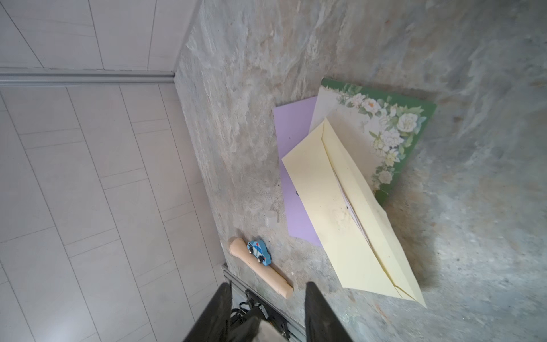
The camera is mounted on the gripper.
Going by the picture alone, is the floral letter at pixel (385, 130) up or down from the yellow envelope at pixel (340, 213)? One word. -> up
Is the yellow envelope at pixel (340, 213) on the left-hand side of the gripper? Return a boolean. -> false
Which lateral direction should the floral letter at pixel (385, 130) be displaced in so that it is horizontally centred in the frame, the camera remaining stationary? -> left
